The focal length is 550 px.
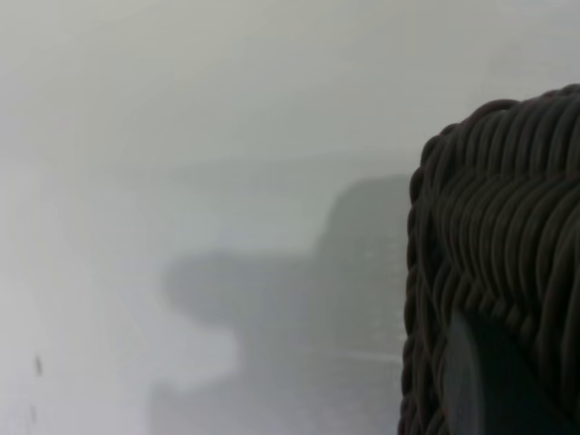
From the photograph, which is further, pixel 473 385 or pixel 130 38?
pixel 130 38

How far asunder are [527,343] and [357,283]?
0.16m

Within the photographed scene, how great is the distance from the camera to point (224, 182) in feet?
0.89

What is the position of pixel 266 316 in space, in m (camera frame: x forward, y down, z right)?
(0.264, 0.044, -0.014)

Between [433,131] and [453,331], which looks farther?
[433,131]

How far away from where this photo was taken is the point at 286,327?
10.37 inches

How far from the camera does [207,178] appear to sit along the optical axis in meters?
0.27

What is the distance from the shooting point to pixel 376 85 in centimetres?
28.4

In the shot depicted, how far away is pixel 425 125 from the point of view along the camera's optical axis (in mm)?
283

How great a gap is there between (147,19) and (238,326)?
0.522 ft

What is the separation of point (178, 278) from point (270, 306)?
46 millimetres

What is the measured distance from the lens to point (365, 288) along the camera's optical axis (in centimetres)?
26.8

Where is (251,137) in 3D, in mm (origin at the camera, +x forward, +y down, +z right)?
(276, -43, -22)

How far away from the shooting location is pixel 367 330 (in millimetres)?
265

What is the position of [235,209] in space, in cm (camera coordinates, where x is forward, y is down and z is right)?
(27.0, -0.7, -3.0)

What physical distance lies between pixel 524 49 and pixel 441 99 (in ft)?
0.17

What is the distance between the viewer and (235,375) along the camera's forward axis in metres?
0.26

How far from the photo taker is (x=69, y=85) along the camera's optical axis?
0.895 feet

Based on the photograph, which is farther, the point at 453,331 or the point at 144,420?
the point at 144,420

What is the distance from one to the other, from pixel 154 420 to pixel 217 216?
9.8cm

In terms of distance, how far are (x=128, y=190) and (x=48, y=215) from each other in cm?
3.8
